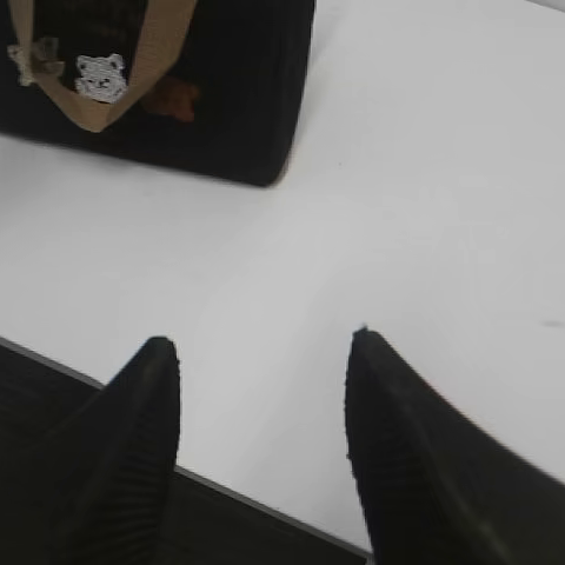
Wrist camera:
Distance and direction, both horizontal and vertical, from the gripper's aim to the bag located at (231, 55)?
Left 1.6 cm / up 4.0 cm
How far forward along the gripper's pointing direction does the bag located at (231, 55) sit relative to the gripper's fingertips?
About 28.1 cm
